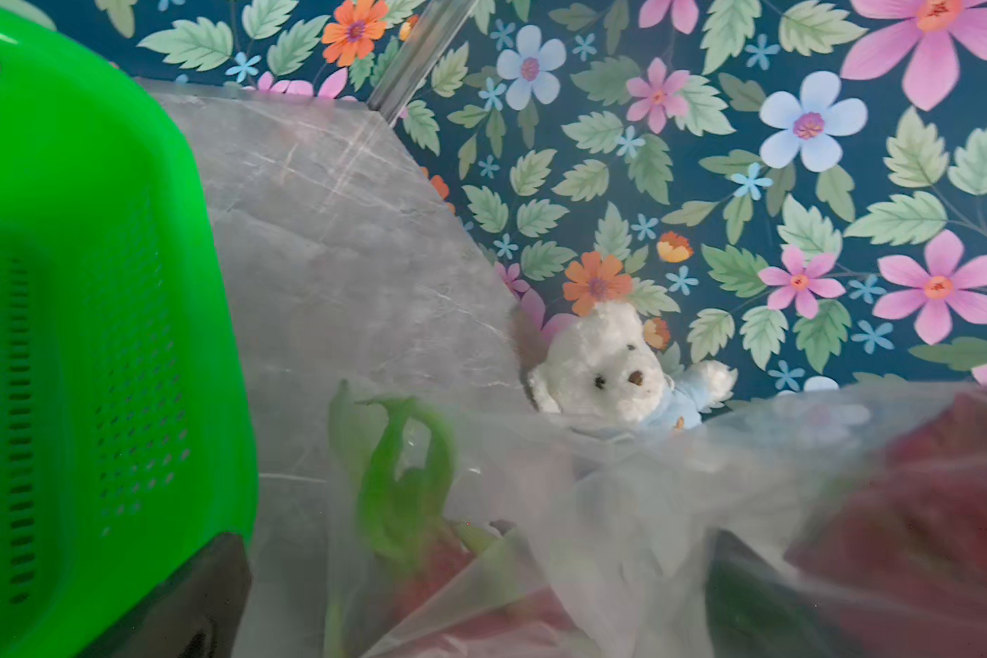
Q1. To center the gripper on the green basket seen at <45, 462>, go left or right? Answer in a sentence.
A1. It's left for the green basket seen at <45, 462>.

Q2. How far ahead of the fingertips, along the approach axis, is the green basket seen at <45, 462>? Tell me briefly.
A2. Still 3.6 inches.

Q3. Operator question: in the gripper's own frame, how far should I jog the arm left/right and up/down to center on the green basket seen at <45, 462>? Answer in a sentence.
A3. It's 7.7 inches left and 2.8 inches down in the gripper's frame.

